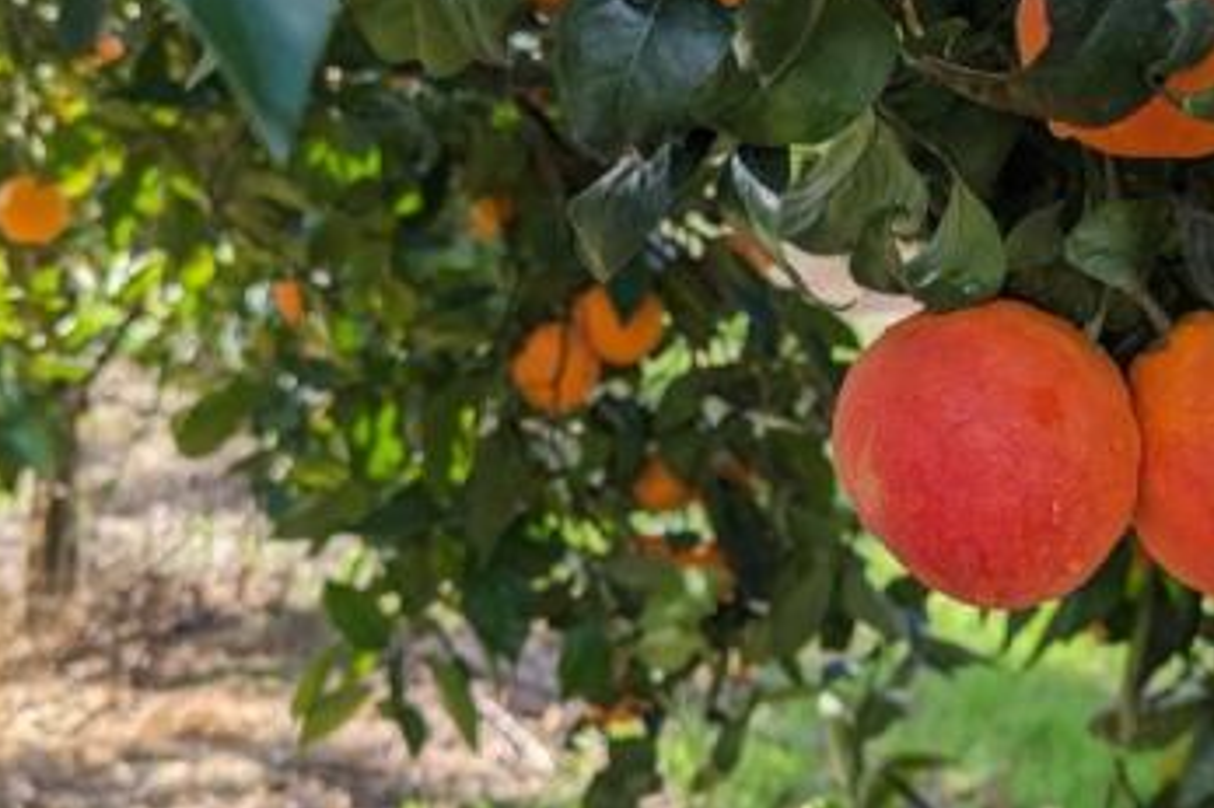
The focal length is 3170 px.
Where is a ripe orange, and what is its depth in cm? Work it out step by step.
Pixel: (988, 452)
Edge pixels: (872, 344), (1107, 557)
Size in the image = √((1107 − 872)² + (557 − 344)²) = 317 px
Actual size ≈ 7.1 cm
Depth = focal length × actual size ÷ size in the image = 3170 × 7.1 ÷ 317 = 71.0 cm
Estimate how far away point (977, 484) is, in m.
0.697
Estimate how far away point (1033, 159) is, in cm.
74.4
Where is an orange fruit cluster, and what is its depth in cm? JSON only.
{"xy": [1128, 456], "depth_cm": 72.1}
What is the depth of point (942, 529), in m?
0.712
